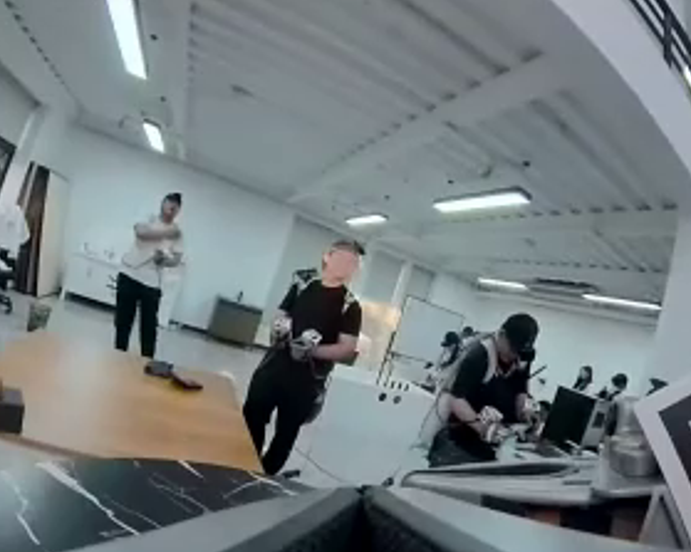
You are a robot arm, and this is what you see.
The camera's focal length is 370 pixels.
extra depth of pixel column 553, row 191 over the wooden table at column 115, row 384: 2.01 m
